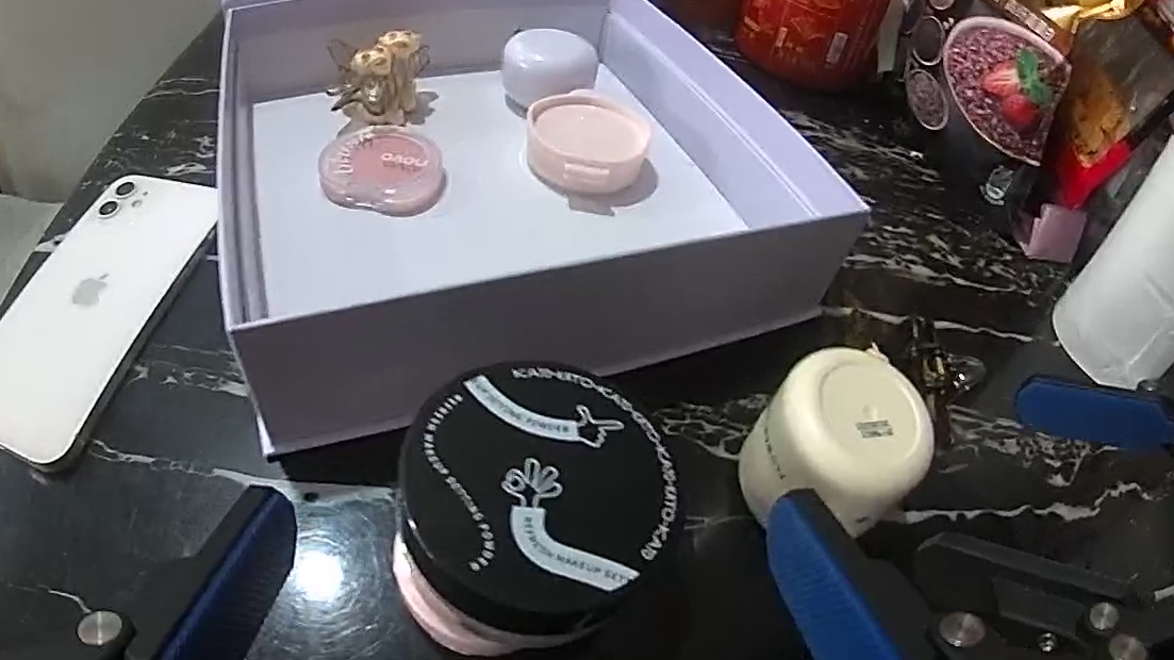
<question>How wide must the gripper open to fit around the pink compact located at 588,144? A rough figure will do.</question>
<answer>Probably around 0.06 m.</answer>
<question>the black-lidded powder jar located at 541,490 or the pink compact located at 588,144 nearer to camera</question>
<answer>The black-lidded powder jar is closer.</answer>
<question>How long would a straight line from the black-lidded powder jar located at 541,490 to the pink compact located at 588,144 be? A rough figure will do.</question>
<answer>Roughly 0.18 m in a straight line.</answer>
